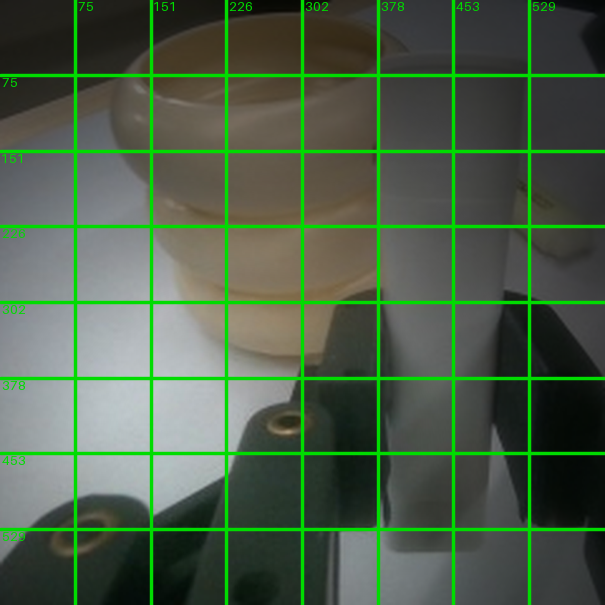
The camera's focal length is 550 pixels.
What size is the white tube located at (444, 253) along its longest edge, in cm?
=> 8.1 centimetres
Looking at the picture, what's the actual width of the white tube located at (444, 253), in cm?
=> 1.9 centimetres
